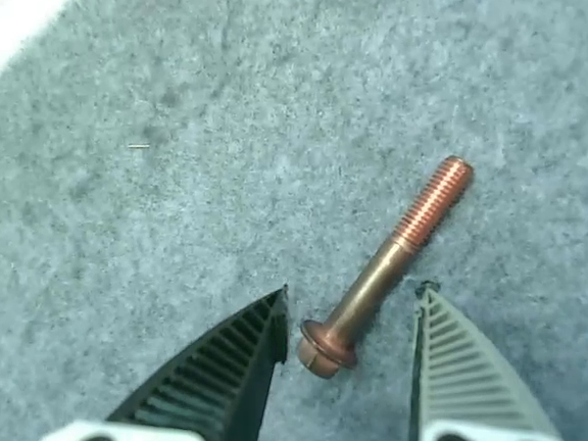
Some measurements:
1. distance from camera to the copper bolt @ (382,265)?
about 13.5 cm
2. distance from camera to the grey mat @ (184,139)?
about 15.5 cm
3. distance from camera to pixel (106,355)?
about 16.9 cm
4. distance from camera to pixel (206,325)?
about 15.9 cm
5. distance from camera to pixel (513,440)?
about 6.8 cm
6. distance from camera to pixel (56,368)?
about 17.4 cm
7. Which has the larger distance to the camera, pixel (521,94) or pixel (178,316)?
pixel (178,316)
8. Estimate the distance between the camera and pixel (436,345).
about 9.5 cm
